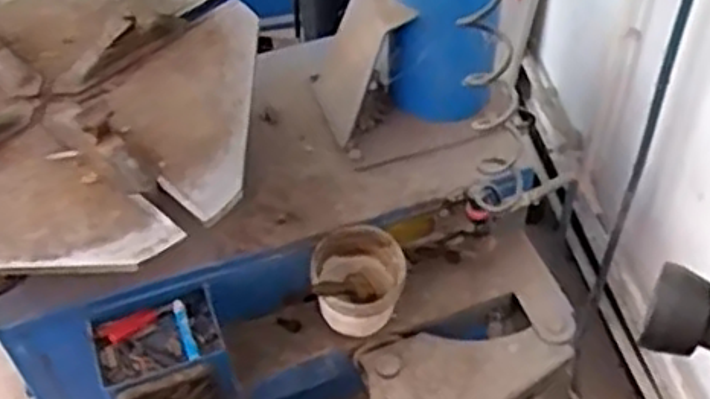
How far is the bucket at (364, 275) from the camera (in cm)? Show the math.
Endpoints: (358, 225), (358, 339)
Real size ≈ 15.4 cm
Size in pixels = 339 − 225 = 114 px
Focal length ≈ 890 px
Distance from the camera = focal length × real size / size in pixels = 890 × 15.4 / 114 = 120.2 cm
